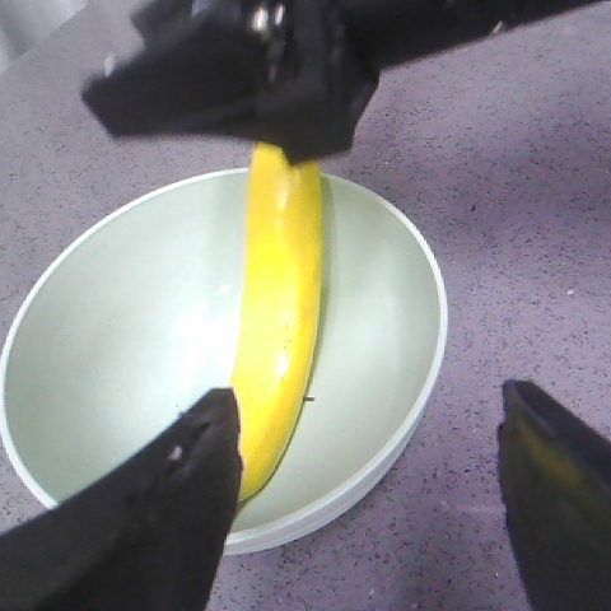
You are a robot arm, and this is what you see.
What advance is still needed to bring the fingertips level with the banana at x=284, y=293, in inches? about 7.7 in
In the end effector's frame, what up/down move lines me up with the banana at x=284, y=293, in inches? 1.8 in down
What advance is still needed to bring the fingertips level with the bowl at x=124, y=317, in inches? about 8.4 in
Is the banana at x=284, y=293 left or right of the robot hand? left
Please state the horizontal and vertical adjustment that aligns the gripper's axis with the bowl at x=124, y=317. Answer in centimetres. 12.7 cm to the left and 6.6 cm down
